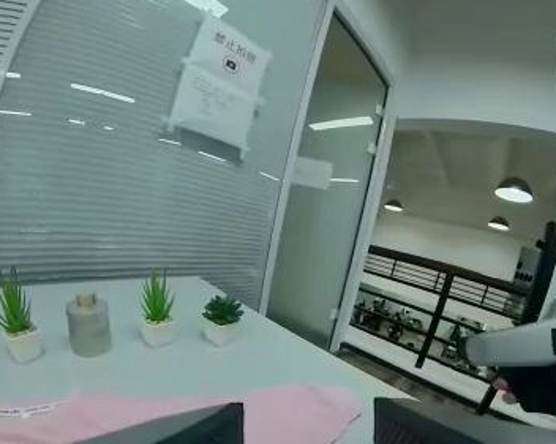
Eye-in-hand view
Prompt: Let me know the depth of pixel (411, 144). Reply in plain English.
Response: Seen from the camera, pixel (411, 144) lies at a depth of 408.7 cm.

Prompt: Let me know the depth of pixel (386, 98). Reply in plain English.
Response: Seen from the camera, pixel (386, 98) lies at a depth of 190.3 cm.

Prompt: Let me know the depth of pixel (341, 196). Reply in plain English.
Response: Seen from the camera, pixel (341, 196) lies at a depth of 177.9 cm.

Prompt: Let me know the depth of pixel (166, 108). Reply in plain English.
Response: Seen from the camera, pixel (166, 108) lies at a depth of 78.2 cm.

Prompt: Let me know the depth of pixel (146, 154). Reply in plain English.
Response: Seen from the camera, pixel (146, 154) lies at a depth of 75.6 cm.

